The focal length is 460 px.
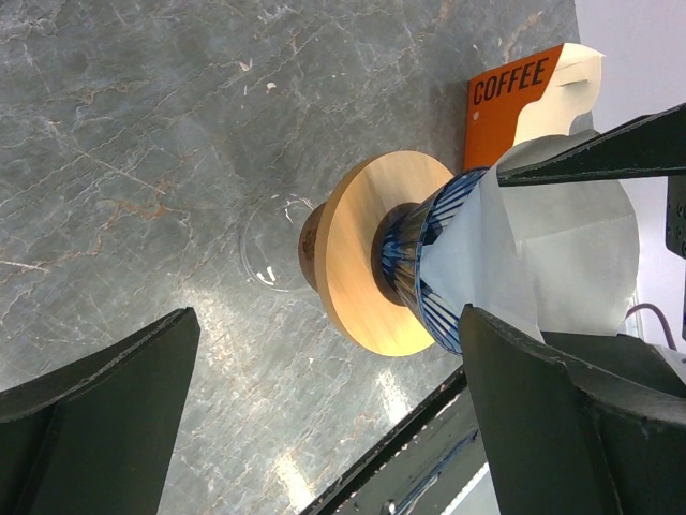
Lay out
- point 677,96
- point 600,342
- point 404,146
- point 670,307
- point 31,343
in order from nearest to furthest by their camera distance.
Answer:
1. point 600,342
2. point 31,343
3. point 404,146
4. point 677,96
5. point 670,307

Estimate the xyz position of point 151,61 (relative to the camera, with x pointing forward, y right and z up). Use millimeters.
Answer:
(314, -132, 135)

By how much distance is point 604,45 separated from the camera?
0.669m

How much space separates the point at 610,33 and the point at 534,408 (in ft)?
2.435

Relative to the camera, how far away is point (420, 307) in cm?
21.2

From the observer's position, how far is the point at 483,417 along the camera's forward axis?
12.6cm

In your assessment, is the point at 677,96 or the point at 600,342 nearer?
the point at 600,342

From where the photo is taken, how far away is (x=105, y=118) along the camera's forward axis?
0.299 metres

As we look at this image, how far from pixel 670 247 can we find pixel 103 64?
1.104ft

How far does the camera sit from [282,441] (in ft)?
1.317

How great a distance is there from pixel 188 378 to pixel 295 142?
283 mm

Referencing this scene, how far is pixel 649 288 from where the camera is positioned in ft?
2.622

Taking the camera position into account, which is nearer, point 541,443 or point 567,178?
point 541,443

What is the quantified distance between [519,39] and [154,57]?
441 mm

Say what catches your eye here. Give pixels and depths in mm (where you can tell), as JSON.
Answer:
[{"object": "dripper", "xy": [401, 253], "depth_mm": 227}, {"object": "orange box marked COFFEE", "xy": [509, 92], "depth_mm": 447}, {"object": "clear glass beaker", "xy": [273, 241]}]

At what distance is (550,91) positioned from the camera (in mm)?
429

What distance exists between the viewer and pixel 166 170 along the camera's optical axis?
0.325 meters

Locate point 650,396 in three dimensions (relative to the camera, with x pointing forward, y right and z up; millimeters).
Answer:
(80, 53, -24)
